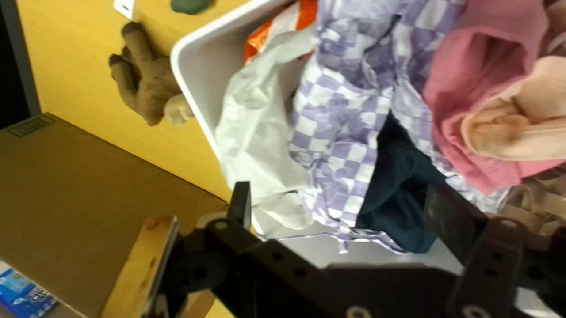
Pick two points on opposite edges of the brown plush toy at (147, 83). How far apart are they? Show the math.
Physical size ≈ 13.4 cm
Endpoints: (123, 26), (162, 118)
Size in pixels = √((162 − 123)² + (118 − 26)²) = 100 px
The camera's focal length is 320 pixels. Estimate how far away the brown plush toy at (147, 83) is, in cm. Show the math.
Depth = focal length × physical size / size in pixels = 320 × 13.4 / 100 = 42.9 cm
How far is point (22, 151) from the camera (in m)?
0.579
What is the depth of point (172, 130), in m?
0.563
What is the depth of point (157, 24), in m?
0.456
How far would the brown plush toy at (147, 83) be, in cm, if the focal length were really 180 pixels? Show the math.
Depth = focal length × physical size / size in pixels = 180 × 13.4 / 100 = 24.1 cm
